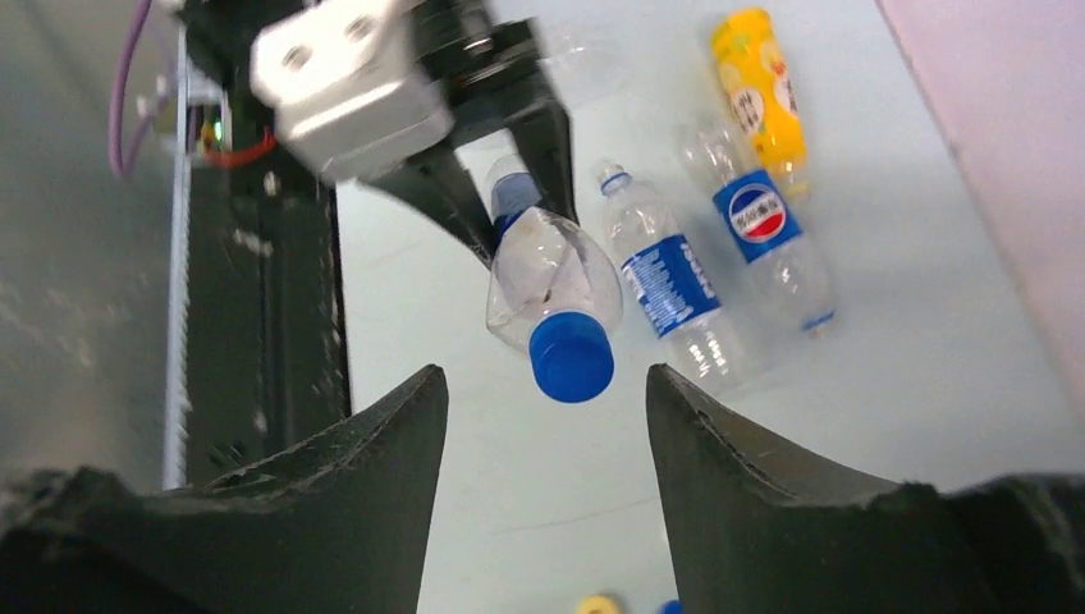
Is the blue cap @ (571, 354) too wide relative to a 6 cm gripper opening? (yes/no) no
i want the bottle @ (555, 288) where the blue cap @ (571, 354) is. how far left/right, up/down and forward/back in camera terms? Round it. right by 0 cm, down by 2 cm and back by 3 cm
